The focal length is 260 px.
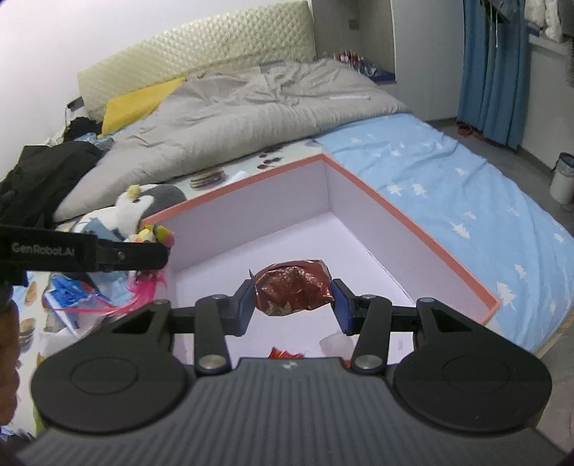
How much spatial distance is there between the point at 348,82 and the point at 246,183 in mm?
886

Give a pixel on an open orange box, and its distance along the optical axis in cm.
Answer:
[413,229], 26.5 cm

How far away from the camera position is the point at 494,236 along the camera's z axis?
0.37 metres

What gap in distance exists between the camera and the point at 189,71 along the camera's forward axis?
1.59 metres

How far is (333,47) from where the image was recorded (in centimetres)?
172.7

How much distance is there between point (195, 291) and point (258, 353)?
155 millimetres

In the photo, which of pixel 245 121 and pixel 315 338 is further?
pixel 245 121

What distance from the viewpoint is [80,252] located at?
9.5cm

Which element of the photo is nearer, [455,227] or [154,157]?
[455,227]

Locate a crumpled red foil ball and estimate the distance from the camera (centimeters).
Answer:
(292, 289), 13.8 centimeters

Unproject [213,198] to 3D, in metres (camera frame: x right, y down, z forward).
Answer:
(-0.117, -0.033, 0.388)

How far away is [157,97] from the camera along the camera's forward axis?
146.3 cm

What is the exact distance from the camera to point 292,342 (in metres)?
0.31

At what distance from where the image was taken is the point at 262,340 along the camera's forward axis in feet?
1.03

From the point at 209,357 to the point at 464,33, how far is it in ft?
8.13

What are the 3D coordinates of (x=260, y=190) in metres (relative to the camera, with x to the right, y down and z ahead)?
(-0.047, -0.048, 0.412)

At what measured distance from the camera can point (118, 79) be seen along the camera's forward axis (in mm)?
1438

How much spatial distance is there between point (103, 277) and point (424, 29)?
2.18 m

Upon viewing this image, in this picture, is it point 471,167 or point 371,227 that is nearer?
point 371,227
